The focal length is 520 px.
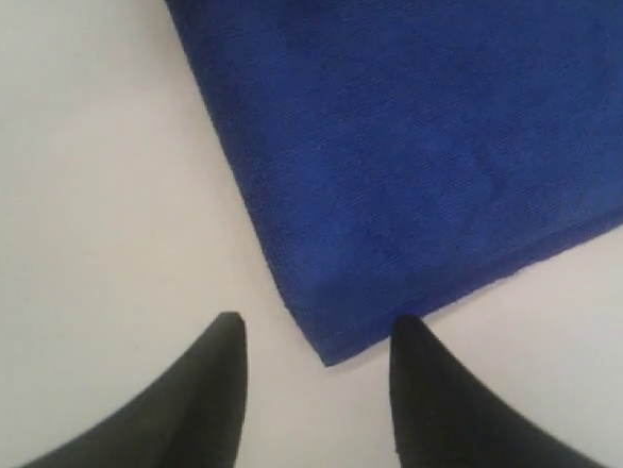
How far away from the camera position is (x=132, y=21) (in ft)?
0.509

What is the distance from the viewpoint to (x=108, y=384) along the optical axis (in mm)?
162

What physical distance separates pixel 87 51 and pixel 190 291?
0.254 feet

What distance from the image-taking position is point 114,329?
0.528ft

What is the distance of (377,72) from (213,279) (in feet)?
0.275

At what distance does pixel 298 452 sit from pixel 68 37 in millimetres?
145

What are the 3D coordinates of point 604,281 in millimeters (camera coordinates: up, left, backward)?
(-17, -105, -188)

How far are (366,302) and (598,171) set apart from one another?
0.093 m

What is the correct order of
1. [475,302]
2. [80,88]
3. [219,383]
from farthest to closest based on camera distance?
1. [475,302]
2. [80,88]
3. [219,383]

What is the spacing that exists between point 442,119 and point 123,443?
0.455 feet

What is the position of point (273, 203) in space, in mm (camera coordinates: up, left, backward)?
(9, 12, -162)

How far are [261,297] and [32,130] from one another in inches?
3.27

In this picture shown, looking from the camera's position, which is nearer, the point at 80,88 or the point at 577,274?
the point at 80,88

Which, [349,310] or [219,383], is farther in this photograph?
[349,310]

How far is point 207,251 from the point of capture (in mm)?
164

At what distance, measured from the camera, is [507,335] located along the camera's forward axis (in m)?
0.183

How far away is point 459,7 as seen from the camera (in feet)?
0.557

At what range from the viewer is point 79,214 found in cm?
15.7

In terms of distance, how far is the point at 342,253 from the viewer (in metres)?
0.166

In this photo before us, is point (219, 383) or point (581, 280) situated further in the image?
point (581, 280)

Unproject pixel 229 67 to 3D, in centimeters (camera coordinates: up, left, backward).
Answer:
(5.0, 2.5, -15.7)

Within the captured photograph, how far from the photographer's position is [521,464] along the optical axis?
2.62 inches

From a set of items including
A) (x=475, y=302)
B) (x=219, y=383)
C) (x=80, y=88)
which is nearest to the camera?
(x=219, y=383)
